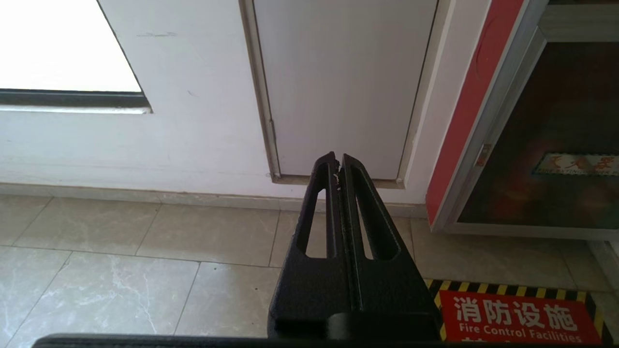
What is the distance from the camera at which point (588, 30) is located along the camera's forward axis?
65.4 cm

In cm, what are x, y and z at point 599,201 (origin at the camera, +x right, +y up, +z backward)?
(93.0, -8.8, -101.4)

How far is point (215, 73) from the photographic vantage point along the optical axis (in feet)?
3.362

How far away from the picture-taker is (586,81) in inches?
28.87

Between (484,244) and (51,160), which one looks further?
(51,160)

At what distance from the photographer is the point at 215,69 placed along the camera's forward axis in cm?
101.6

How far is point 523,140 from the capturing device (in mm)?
870

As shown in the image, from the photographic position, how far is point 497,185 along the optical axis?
100.8cm

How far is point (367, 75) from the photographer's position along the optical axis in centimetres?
101.0

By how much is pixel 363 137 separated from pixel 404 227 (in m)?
0.492

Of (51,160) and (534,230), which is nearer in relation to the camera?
(534,230)

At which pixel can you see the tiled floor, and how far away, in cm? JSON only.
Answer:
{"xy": [120, 275], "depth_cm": 132.7}

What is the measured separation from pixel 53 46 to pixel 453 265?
1.702 metres

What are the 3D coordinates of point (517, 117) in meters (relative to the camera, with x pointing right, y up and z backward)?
(0.538, 0.149, -0.817)

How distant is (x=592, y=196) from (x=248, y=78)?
1.165 meters

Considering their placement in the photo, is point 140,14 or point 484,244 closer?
point 140,14

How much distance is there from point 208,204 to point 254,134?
52.8 cm

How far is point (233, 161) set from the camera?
4.313 feet
